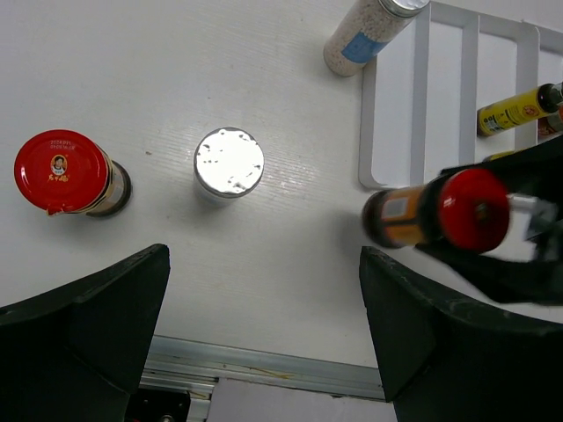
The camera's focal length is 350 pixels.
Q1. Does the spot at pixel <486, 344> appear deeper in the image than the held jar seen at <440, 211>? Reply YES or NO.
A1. NO

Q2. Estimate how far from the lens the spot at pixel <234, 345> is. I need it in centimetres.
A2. roughly 42.6 cm

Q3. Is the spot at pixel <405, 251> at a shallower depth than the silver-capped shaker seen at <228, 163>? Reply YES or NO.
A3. NO

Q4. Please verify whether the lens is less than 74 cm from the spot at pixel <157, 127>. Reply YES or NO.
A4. YES

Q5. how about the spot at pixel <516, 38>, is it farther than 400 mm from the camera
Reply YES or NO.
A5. YES

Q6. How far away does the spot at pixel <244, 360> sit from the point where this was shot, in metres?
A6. roughly 0.429 m

